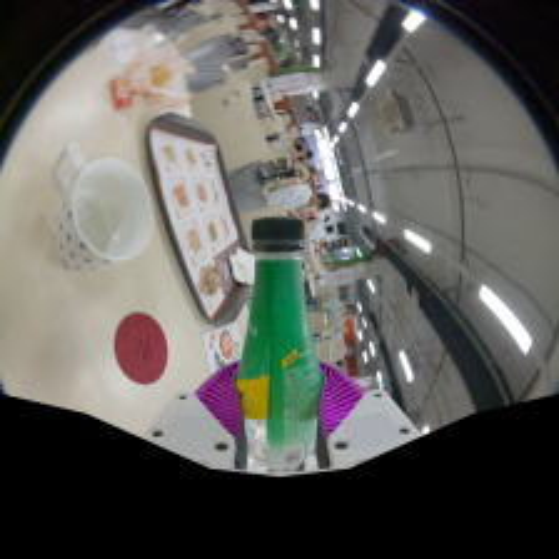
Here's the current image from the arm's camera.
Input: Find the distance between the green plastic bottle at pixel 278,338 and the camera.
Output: It's about 97mm away.
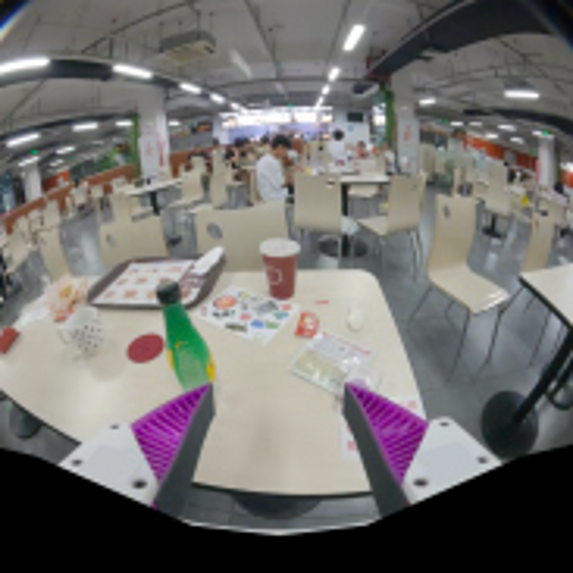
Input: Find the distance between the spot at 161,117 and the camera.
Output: It's about 5501mm away.
